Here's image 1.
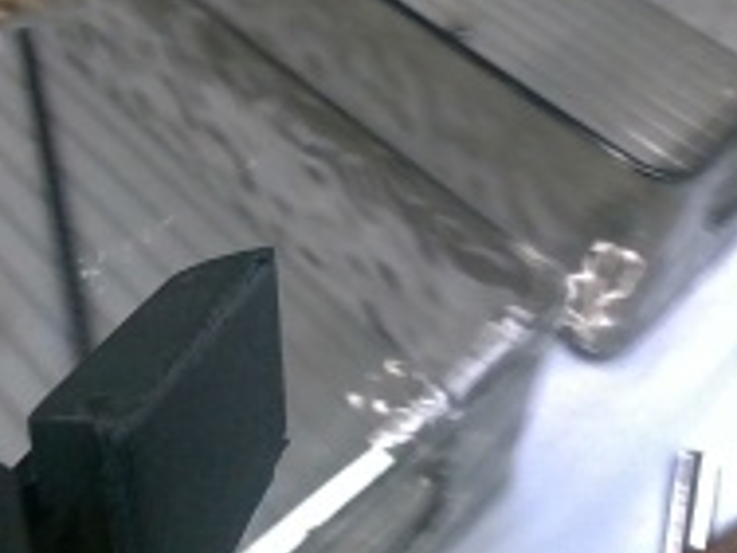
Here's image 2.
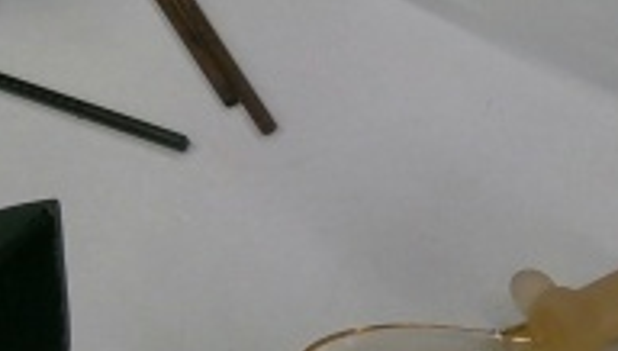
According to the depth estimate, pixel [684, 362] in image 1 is 23.2 centimeters from the camera.
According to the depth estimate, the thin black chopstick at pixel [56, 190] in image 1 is 26.9 centimeters from the camera.
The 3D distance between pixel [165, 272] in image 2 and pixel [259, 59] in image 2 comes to 7.8 centimeters.
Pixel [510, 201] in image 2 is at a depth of 16.6 centimeters.
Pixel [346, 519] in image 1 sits 13.5 centimeters from the camera.
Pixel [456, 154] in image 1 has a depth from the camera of 22.1 centimeters.
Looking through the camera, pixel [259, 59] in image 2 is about 21.5 centimeters away.
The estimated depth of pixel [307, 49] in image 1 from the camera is 25.0 centimeters.
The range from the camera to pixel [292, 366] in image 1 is 23.1 centimeters.
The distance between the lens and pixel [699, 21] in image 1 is 31.6 centimeters.
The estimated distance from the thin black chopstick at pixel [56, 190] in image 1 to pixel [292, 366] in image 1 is 9.6 centimeters.
